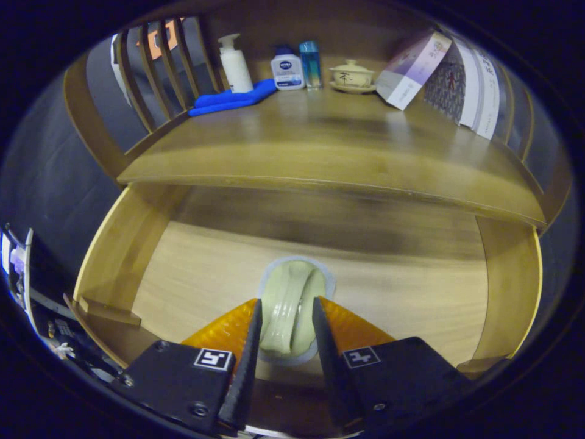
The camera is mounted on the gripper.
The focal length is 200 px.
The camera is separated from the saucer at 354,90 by 26.1 cm.
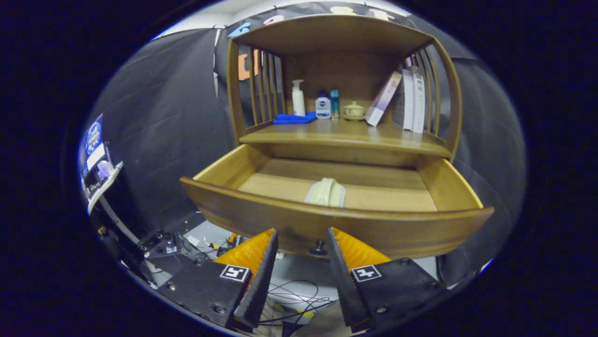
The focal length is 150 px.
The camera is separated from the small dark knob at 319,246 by 17.2 cm.
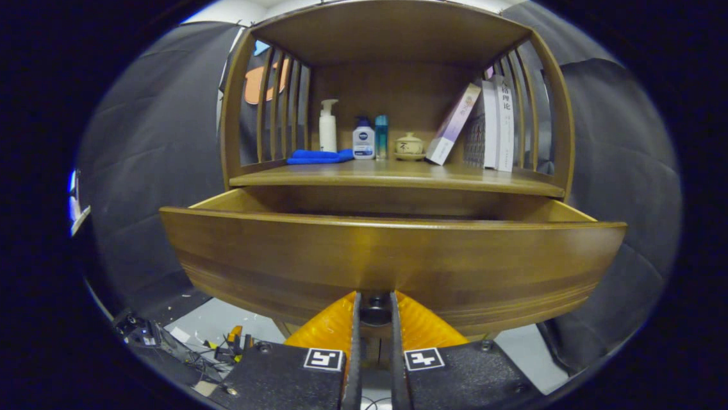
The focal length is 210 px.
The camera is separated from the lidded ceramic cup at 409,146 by 48.7 cm.
